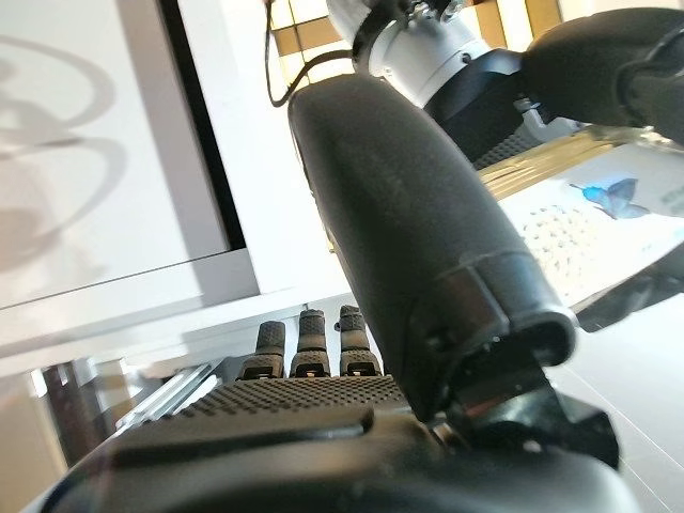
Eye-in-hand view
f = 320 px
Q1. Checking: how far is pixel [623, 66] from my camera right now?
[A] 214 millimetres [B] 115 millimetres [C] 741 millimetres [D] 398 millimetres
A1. [B]

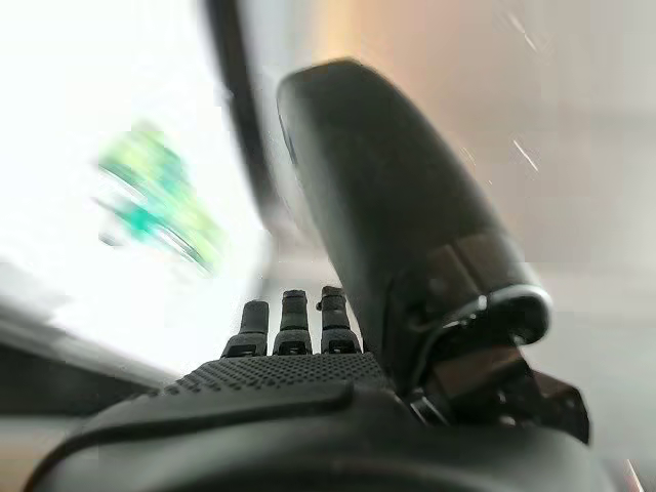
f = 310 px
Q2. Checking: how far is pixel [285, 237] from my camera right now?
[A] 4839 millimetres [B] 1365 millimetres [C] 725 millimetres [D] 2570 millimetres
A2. [C]

